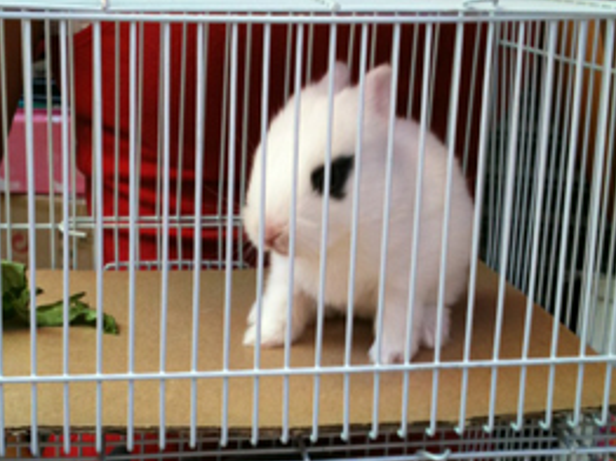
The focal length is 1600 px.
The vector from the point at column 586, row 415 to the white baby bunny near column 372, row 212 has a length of 0.116 meters.
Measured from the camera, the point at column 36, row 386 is 0.566 meters away.
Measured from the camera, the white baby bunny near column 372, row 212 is 0.640 meters away.
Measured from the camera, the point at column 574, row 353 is 0.633 meters away.
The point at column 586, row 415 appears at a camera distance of 0.608 meters.
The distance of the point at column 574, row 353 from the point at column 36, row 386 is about 0.213 meters.
